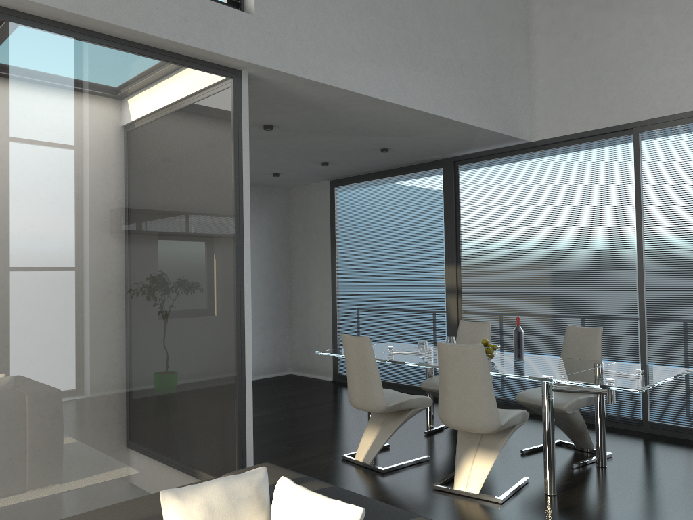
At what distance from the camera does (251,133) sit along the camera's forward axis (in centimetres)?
541

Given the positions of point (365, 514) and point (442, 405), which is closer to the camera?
point (365, 514)

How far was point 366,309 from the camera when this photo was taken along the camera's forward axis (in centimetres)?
762

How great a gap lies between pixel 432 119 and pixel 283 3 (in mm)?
1716

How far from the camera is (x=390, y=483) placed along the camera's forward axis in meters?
4.01

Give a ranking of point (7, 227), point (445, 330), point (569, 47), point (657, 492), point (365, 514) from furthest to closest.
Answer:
point (445, 330)
point (569, 47)
point (657, 492)
point (7, 227)
point (365, 514)

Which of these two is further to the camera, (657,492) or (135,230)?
(657,492)

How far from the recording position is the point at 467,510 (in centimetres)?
354

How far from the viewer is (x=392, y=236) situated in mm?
7332

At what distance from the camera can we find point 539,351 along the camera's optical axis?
5.93 meters

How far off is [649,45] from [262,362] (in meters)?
5.94

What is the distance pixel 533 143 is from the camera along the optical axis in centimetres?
596

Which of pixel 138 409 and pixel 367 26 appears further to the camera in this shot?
pixel 367 26

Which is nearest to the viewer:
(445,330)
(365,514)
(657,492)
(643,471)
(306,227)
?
(365,514)

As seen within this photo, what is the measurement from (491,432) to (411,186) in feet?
12.9

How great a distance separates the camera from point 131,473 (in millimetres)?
3217

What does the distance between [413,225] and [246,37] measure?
384cm

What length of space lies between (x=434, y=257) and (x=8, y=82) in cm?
483

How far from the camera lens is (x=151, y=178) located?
3.35 m

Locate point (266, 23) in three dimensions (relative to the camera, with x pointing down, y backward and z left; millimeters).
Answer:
(-1478, -3751, 497)

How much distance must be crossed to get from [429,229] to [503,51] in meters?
2.12

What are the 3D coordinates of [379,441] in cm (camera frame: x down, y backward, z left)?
(134, -441, -24)

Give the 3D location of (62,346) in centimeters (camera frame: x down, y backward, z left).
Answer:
(43, -300, 142)
